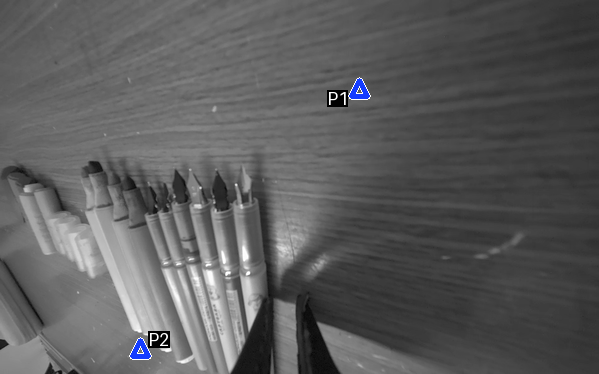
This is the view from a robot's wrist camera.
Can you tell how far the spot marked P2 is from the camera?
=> About 22 centimeters.
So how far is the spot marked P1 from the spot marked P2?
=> About 30 centimeters.
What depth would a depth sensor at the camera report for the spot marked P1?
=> About 6 centimeters.
